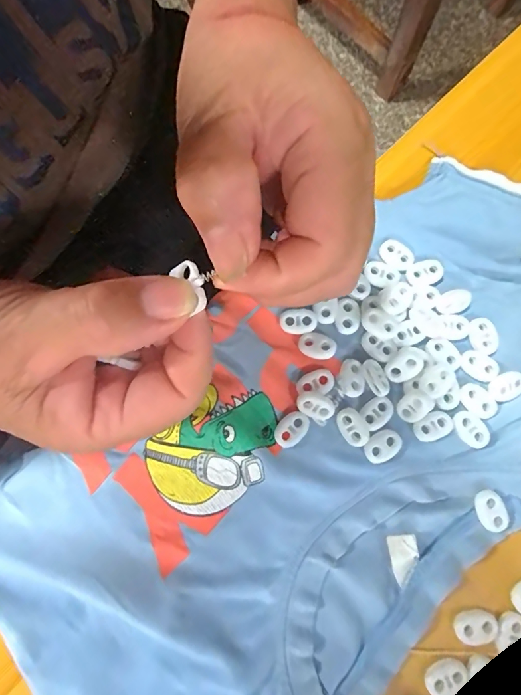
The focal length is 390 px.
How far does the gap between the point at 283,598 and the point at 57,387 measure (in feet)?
0.543

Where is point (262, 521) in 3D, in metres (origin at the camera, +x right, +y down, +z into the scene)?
(0.001, 0.097, 0.217)

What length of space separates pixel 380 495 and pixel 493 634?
0.087 meters

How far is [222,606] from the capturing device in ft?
0.679

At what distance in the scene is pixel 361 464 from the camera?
8.69 inches

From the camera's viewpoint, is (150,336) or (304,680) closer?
(150,336)

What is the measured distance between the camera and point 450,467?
22.0 cm

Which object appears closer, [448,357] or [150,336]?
[150,336]

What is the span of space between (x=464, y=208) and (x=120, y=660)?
1.089ft

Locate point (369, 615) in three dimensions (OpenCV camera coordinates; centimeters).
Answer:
(5.8, 14.3, 20.7)

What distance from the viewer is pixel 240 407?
8.81 inches

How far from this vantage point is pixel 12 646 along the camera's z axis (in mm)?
197

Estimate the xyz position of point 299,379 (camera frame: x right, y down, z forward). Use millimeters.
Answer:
(23, 19, 232)

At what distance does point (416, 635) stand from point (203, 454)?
5.83 inches

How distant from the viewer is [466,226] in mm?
250

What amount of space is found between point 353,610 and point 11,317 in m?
0.215

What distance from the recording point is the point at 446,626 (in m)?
0.205

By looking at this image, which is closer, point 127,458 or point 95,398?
point 95,398

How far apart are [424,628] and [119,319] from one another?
223 millimetres

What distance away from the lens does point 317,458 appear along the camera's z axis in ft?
0.729

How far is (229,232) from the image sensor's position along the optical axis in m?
0.115
